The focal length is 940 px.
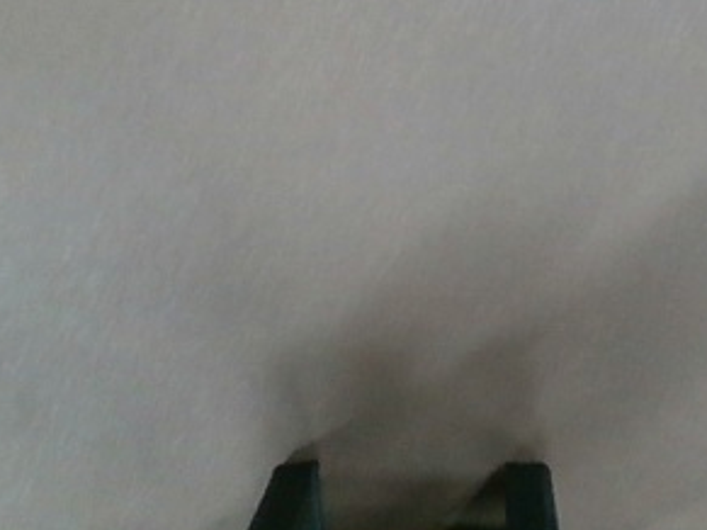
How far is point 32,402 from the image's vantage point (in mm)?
170

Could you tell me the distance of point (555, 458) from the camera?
0.525 feet

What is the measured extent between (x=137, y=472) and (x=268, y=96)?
0.07 metres

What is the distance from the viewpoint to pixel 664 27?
0.14 meters

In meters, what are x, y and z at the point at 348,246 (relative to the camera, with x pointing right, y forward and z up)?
(0.000, 0.158, 0.003)

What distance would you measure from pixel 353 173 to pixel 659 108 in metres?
0.05

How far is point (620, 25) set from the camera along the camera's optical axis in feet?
0.47

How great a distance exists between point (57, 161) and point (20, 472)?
5.4 cm

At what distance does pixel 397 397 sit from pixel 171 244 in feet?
0.15

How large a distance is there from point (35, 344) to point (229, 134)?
0.161 feet

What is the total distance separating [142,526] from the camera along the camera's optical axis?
0.565 feet

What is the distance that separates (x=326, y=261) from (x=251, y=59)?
0.04 m

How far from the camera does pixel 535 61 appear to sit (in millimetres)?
148

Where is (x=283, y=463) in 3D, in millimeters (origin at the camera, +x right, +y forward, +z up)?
(-11, 167, -33)

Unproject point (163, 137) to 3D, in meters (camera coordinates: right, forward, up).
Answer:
(-0.031, 0.158, 0.021)

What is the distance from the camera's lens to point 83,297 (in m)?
0.17

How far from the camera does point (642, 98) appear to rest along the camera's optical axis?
0.15m

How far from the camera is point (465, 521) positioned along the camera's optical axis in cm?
16.4
